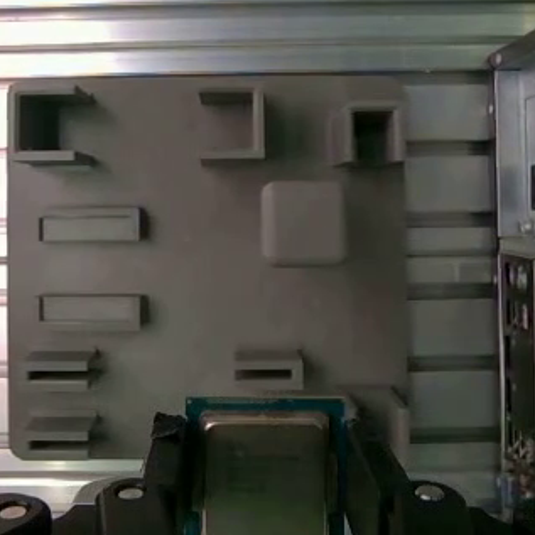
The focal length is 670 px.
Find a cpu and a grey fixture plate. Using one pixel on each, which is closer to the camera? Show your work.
Cpu: at (262, 483), depth: about 14.8 cm
Grey fixture plate: at (196, 277), depth: about 36.5 cm
Depths: 14.8 < 36.5
Closer: cpu
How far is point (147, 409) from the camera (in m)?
0.363
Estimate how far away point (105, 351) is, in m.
0.365
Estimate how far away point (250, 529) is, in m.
0.147
